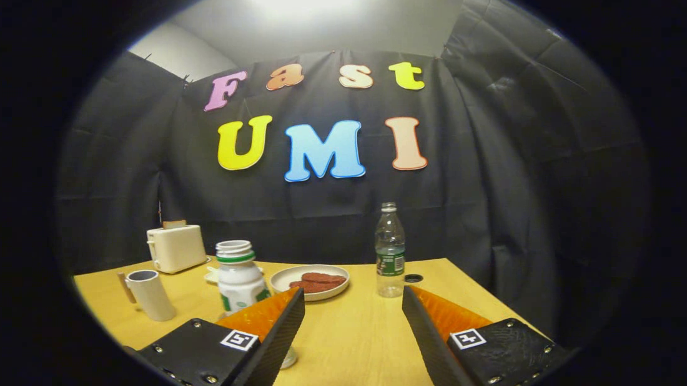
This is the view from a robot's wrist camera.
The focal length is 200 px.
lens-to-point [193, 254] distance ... 58.4 centimeters
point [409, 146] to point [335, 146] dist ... 33.4 centimeters
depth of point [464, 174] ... 77.8 centimeters
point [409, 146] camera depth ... 87.1 centimeters
